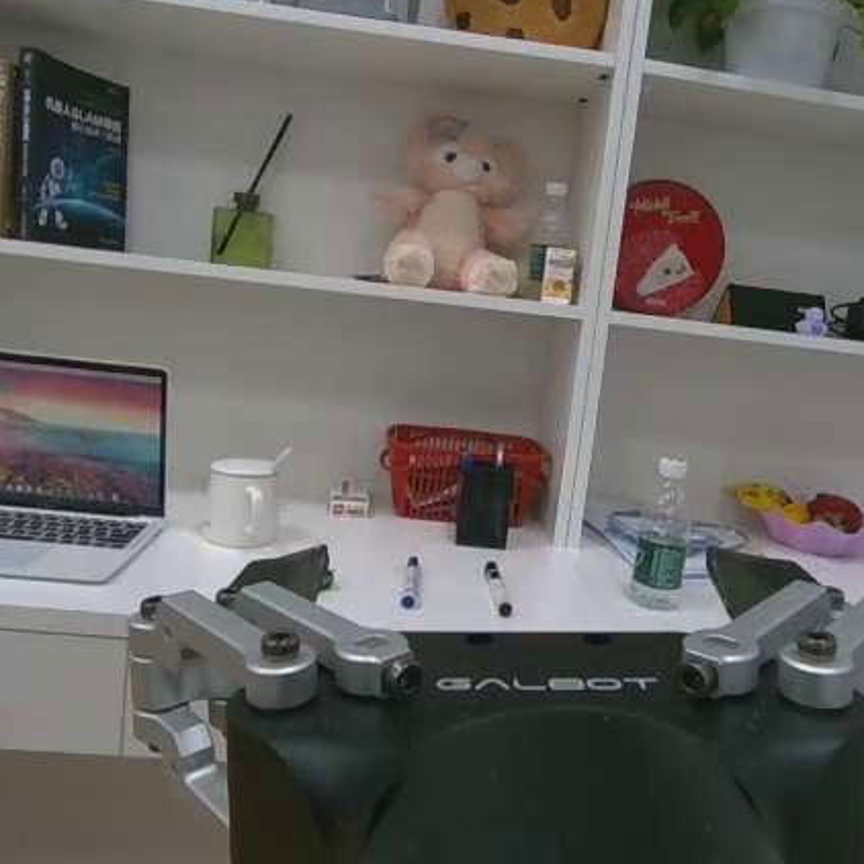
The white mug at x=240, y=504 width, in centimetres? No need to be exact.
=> 8 centimetres
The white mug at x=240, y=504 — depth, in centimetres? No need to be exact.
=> 97 centimetres
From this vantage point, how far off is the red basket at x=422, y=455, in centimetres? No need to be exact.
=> 117 centimetres
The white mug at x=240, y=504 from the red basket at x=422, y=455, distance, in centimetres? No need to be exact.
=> 29 centimetres
